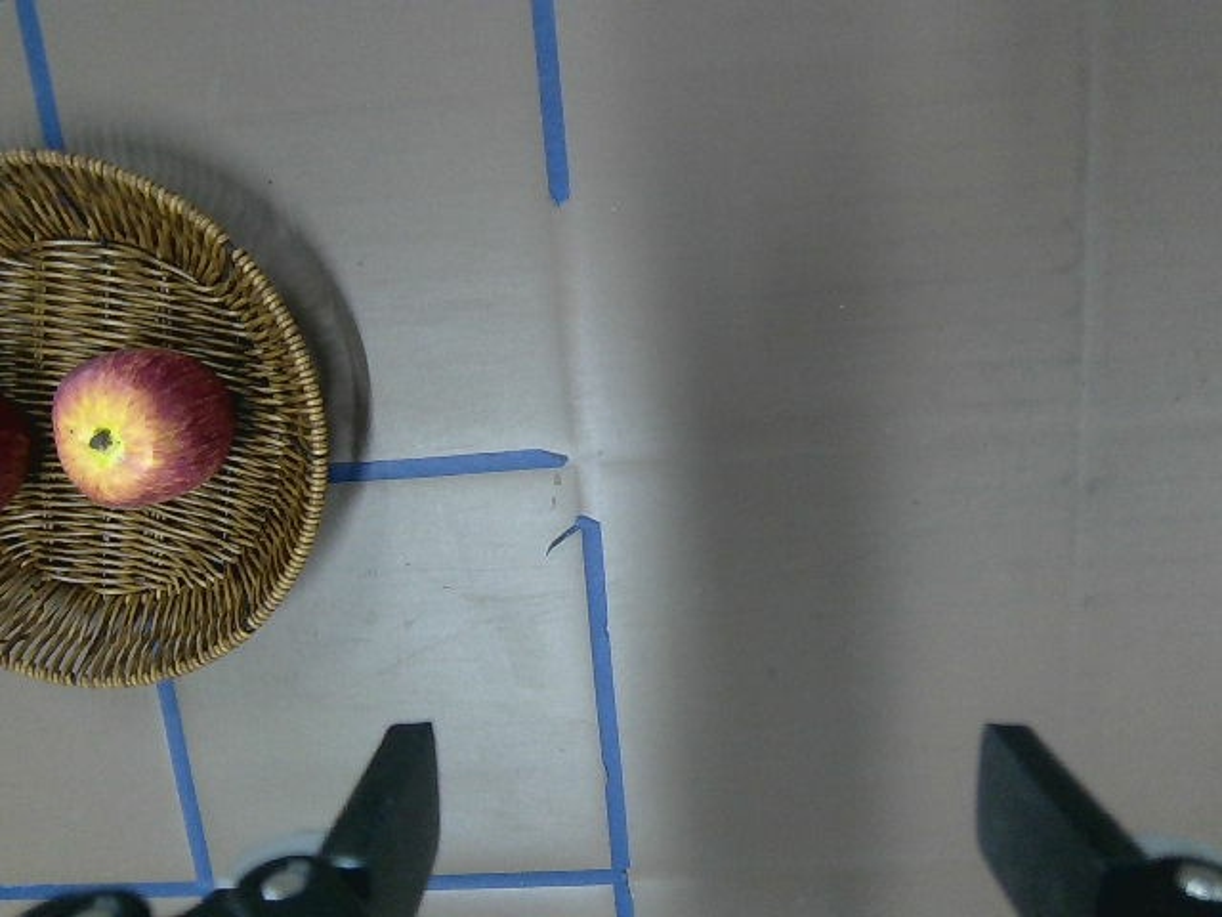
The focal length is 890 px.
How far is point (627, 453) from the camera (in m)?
0.433
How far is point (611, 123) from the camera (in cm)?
39.7
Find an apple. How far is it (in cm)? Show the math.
Pixel: (142, 419)
Endpoints: (129, 350), (159, 502)
Apparent span = √((159 - 129)² + (502 - 350)²) = 155 px
Actual span ≈ 6.6 cm
Depth = focal length · actual span / apparent span = 890 · 6.6 / 155 = 37.9 cm
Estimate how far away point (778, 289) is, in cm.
41.1
